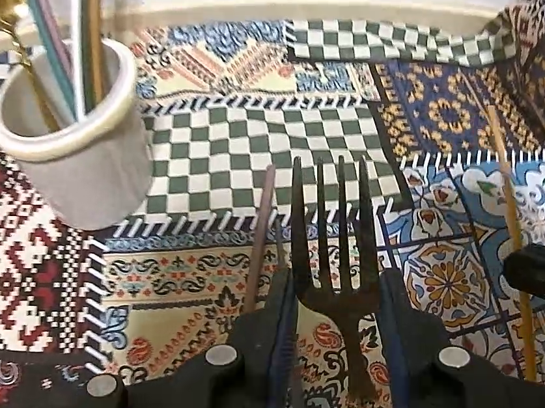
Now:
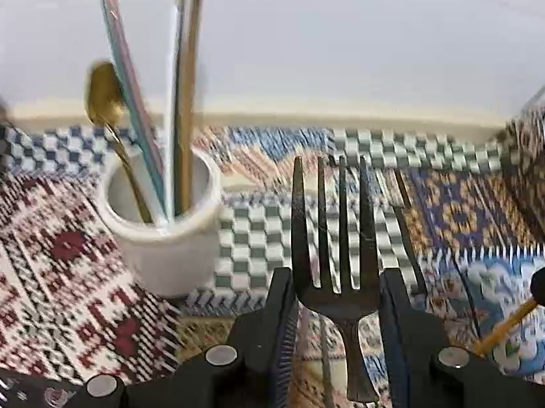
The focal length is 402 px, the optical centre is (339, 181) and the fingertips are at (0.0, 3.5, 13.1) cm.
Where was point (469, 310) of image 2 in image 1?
[467, 226]
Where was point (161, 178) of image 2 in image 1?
[68, 76]
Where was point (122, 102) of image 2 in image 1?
out of view
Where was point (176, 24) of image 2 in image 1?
out of view
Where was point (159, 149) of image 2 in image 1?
[67, 46]
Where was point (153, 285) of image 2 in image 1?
[75, 219]
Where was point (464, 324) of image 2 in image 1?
[462, 245]
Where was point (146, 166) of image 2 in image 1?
[50, 66]
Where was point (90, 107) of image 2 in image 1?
out of view
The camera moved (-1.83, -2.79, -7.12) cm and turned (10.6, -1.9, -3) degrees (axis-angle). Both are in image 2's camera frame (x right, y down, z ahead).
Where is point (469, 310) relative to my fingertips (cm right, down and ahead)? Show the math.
Match in image 1: (467, 226)
Lens distortion: too large to triangulate
Depth by eye ≈ 33.7 cm
Right of the camera ≈ 11.7 cm
Down from the camera ≈ 11.8 cm
Offset = (right, down, depth) - fingertips = (11.7, 11.8, 33.7) - (0.0, 3.5, 13.1) = (11.7, 8.3, 20.6) cm
Between the fingers? no
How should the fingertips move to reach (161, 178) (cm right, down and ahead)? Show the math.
Match in image 1: (68, 76)
Lens distortion: too large to triangulate
Depth by eye ≈ 28.1 cm
Right of the camera ≈ -13.4 cm
Down from the camera ≈ -0.2 cm
Offset = (right, down, depth) - fingertips = (-13.4, -0.2, 28.1) - (0.0, 3.5, 13.1) = (-13.4, -3.7, 15.0) cm
Between the fingers? no
